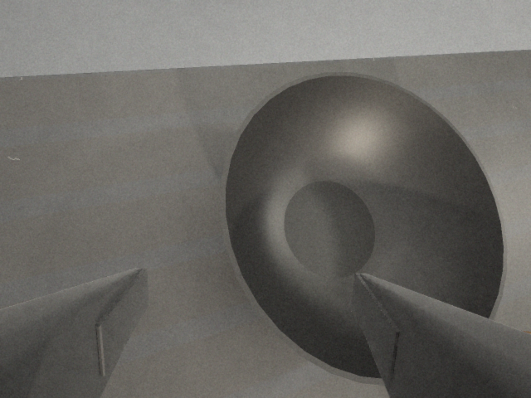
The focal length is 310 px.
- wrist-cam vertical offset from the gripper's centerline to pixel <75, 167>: Up 0.026 metres.
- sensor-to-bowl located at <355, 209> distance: 0.256 metres.
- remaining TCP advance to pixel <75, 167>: 0.124 metres.
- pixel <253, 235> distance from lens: 0.209 metres.
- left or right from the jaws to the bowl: Right.
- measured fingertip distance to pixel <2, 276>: 0.176 metres.
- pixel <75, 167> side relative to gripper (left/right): Left.
